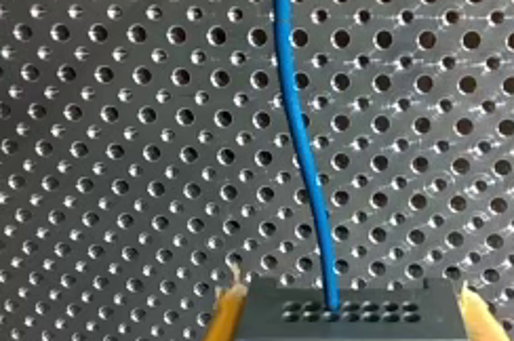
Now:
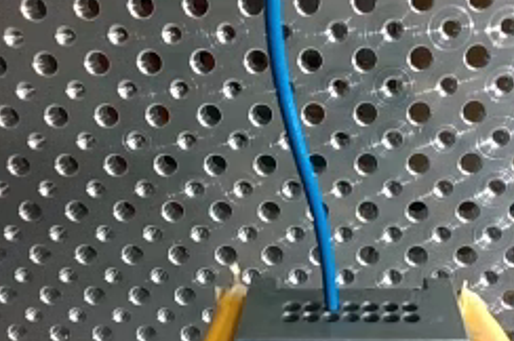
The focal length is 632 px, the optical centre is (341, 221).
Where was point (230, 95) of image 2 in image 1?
[283, 217]
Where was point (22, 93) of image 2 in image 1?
[137, 206]
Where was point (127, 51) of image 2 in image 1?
[213, 184]
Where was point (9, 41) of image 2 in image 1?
[132, 172]
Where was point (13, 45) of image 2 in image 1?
[135, 175]
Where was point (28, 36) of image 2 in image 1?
[146, 171]
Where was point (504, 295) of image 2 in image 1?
out of view
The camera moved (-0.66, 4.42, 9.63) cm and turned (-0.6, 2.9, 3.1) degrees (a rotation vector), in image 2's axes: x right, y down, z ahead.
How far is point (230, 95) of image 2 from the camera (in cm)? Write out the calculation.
Same point in image 1: (283, 217)
Lens distortion: small
Corrected for the turn = (283, 217) rotated by (0.6, -2.9, -3.1) degrees = (250, 214)
Parallax in y = 214 − 95 = 119 px
Pixels from centre = 214 − 221 = -7 px
Depth = (focal length × move down − pixels from centre × move ahead) / parallax = (632 × 4.42 − (-7) × 9.63) / 119 = (2793.44 − (-67.41)) / 119 = 2860.85 / 119 = 24.0 cm
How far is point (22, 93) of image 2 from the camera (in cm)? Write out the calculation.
Same point in image 1: (137, 206)
Lens distortion: small
Corrected for the turn = (137, 206) rotated by (0.6, -2.9, -3.1) degrees = (100, 211)
Parallax in y = 211 − 93 = 118 px
Pixels from centre = 211 − 221 = -10 px
Depth = (focal length × move down − pixels from centre × move ahead) / parallax = (632 × 4.42 − (-10) × 9.63) / 118 = (2793.44 − (-96.3)) / 118 = 2889.74 / 118 = 24.5 cm
